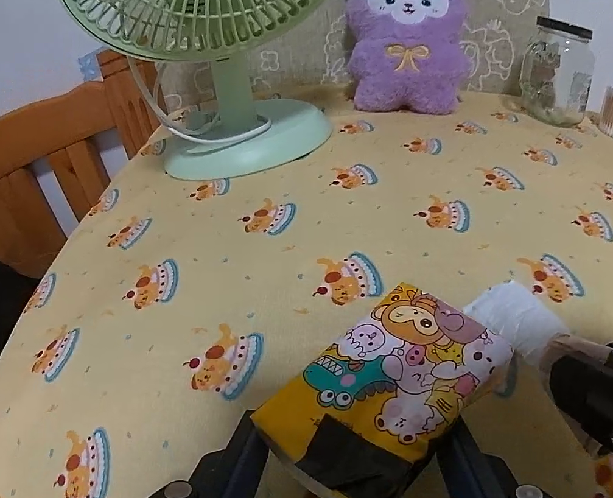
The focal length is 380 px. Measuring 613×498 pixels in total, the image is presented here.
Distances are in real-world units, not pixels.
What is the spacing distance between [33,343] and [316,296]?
19.3 centimetres

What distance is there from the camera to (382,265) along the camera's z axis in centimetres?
20.6

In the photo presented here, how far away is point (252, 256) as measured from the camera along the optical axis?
0.227 meters

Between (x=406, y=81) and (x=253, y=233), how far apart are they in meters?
0.265

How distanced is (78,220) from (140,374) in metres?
0.575

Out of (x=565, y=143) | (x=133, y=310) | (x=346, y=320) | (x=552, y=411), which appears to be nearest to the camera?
(x=552, y=411)

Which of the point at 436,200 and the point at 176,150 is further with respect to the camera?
the point at 176,150

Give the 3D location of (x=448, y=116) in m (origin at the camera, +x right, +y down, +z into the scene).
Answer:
(0.156, -0.159, 0.393)

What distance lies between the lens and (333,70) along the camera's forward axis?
1.608 ft

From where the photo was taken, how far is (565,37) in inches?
12.45

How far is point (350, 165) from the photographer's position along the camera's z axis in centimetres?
30.8

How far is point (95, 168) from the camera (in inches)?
21.72

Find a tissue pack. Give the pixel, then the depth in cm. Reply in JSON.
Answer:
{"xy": [395, 385], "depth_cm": 10.2}

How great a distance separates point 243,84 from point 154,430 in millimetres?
307

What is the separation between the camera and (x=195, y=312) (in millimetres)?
196

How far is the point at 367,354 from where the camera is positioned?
11.2 cm

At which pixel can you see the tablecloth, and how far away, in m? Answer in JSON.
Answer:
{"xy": [285, 238], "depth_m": 0.237}

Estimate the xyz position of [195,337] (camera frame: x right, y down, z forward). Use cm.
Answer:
(-5.7, 4.3, 18.3)

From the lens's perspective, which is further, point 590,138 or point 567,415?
point 590,138
